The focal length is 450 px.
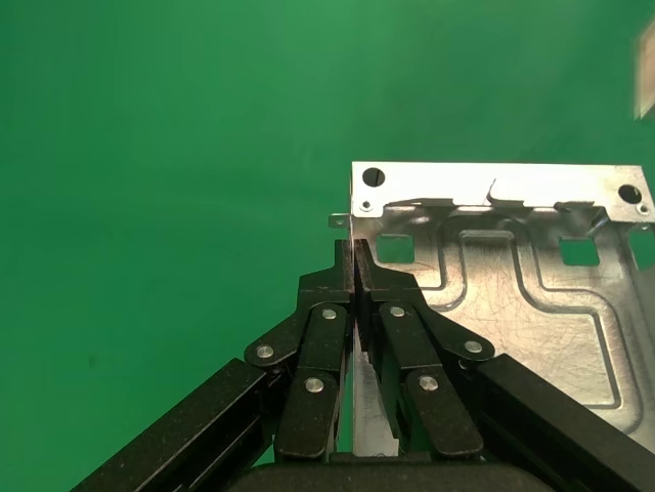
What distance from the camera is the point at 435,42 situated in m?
0.323

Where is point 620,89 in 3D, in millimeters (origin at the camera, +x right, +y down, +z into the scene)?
(223, -119, 337)

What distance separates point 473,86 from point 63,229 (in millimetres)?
290

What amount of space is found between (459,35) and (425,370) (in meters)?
0.304

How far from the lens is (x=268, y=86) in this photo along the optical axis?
304 millimetres

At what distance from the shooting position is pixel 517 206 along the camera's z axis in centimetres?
17.1

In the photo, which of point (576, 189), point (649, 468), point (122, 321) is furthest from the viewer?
point (122, 321)

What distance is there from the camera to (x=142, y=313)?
27.0 centimetres

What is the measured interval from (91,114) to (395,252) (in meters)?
0.228

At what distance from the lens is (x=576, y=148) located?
12.73 inches

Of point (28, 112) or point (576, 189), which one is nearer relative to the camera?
point (576, 189)

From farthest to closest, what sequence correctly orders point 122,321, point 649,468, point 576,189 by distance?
point 122,321 > point 576,189 > point 649,468

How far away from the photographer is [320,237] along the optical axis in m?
0.291

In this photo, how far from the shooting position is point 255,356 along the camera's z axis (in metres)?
0.100

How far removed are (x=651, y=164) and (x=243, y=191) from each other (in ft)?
0.990

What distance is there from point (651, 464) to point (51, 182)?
1.032 ft

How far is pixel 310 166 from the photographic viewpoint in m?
0.298

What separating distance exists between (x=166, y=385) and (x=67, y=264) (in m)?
0.095

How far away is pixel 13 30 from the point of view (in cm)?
29.2

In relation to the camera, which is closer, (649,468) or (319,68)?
(649,468)

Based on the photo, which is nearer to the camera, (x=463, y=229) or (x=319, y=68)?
(x=463, y=229)

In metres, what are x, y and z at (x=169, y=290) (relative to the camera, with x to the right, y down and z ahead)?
(-0.097, 0.027, 0.274)

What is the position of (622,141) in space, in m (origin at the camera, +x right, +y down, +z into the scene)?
(0.220, -0.077, 0.330)
